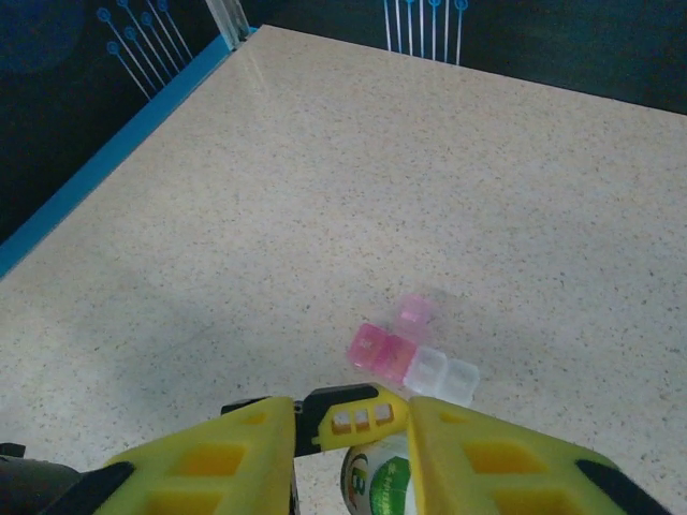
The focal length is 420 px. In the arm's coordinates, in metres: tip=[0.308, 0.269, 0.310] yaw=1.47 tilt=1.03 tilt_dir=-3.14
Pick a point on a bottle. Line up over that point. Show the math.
Bottle: pixel (381, 484)
Going straight down, the gripper lands at: (393, 469)
Offset right in the picture ≈ -0.005 m
Offset up in the picture ≈ -0.007 m
Picture right, in the arm's axes = (cos(yaw), sin(yaw)) = (cos(1.47), sin(1.47)) = (0.101, 0.995)
Picture up, in the arm's axes = (-sin(yaw), cos(yaw)) = (-0.995, 0.101)
Move = offset right × picture right + offset up × picture up = -0.005 × (0.101, 0.995) + (-0.007) × (-0.995, 0.101) = (0.006, -0.006) m
Goal = tip + move = (0.308, 0.269) + (0.006, -0.006) = (0.314, 0.263) m
Distance to move = √(0.006² + (-0.006)²) = 0.008 m
Lined up before the move (within 0.02 m)? 0.008 < 0.02, so yes
